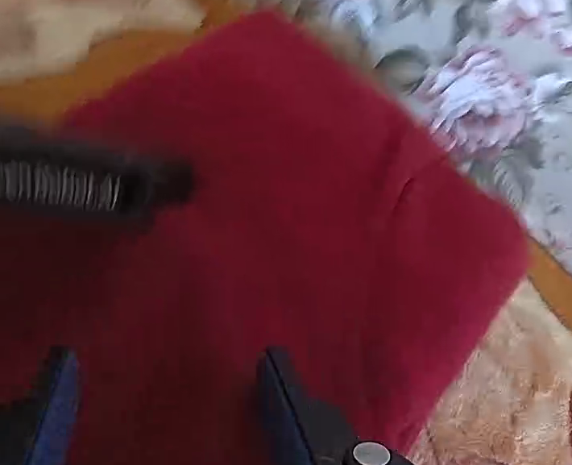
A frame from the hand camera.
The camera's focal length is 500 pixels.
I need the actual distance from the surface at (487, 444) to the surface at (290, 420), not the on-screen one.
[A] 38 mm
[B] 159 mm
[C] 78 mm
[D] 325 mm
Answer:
B
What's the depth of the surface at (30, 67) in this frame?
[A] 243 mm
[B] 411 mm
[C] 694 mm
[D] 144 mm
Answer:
A
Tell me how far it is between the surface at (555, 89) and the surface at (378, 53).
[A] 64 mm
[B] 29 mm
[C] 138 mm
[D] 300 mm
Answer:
C
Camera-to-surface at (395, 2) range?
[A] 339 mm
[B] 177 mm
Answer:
A
